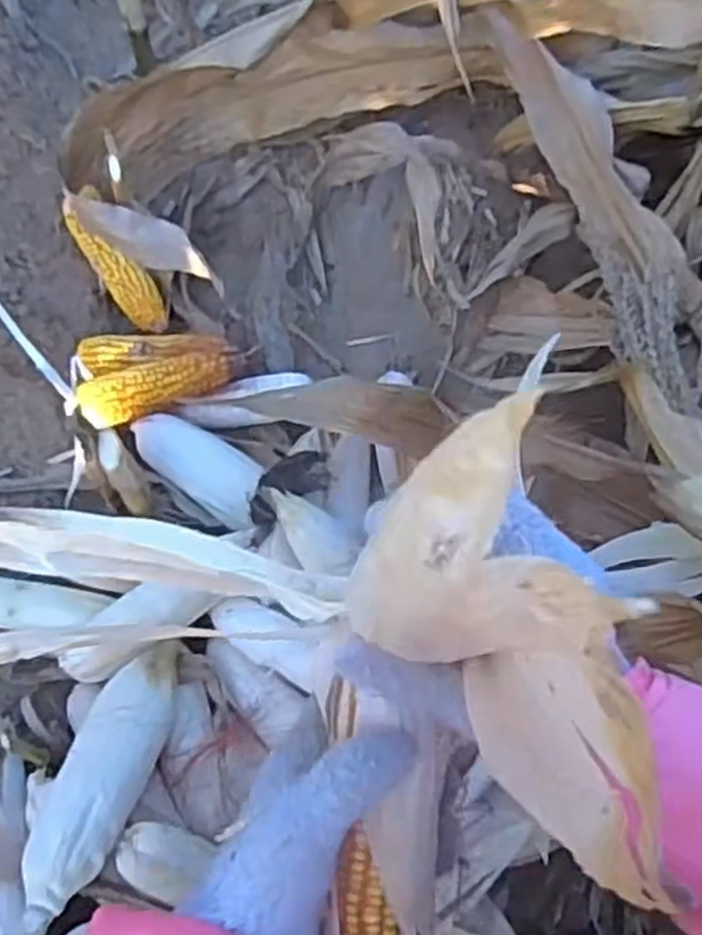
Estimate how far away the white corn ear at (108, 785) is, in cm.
72.9
